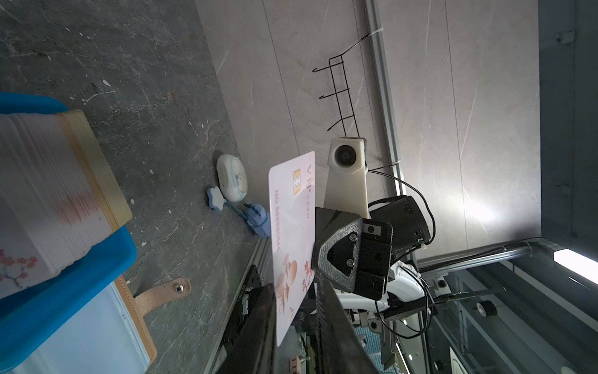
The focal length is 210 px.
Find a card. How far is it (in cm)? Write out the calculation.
Location: (291, 177)
Opposite edges: (291, 159), (291, 321)
Size in pixels = 321 - 159 = 162 px
True size ≈ 8.0 cm
Distance from the camera = focal length × true size / size in pixels = 210 × 8.0 / 162 = 10.4 cm
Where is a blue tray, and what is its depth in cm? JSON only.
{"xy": [75, 282], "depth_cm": 15.3}
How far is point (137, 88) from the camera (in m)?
0.283
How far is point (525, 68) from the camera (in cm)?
60.2
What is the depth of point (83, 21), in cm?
22.7
